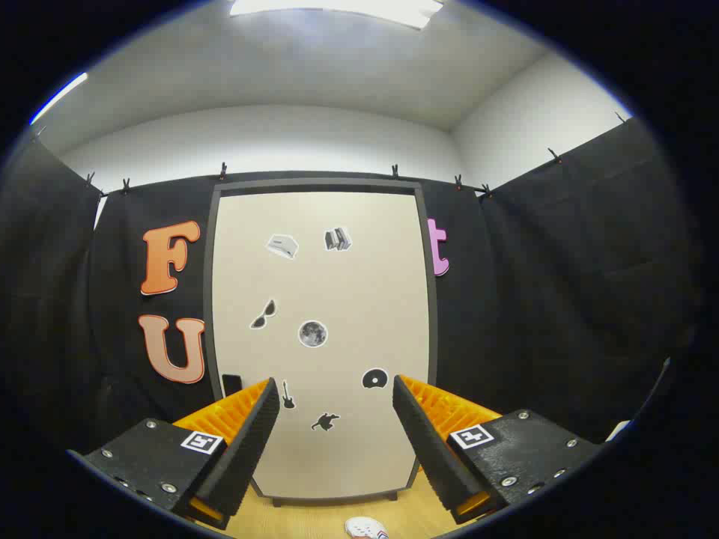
Find the distance between the shoe cabinet at pixel (321, 337) and the camera. Answer in m. -> From the lens, the shoe cabinet at pixel (321, 337) is about 0.339 metres away.
Tell me the distance from the viewpoint to the little guitar at pixel (287, 398). Answer in m. -> The little guitar at pixel (287, 398) is at a depth of 0.309 metres.
If you stretched a string from the dark disc at pixel (374, 379) straight to the little guitar at pixel (287, 398), how long would it be (m)? -> The dark disc at pixel (374, 379) and the little guitar at pixel (287, 398) are 0.138 metres apart.
Distance of the white wall at pixel (269, 142) relative to the surface at (378, 445) (m)? -> The straight-line distance between the surface at (378, 445) and the white wall at pixel (269, 142) is 1.718 metres.
If I'm looking through this camera, how far away is the white wall at pixel (269, 142) (m)? -> From the lens, the white wall at pixel (269, 142) is about 1.295 metres away.
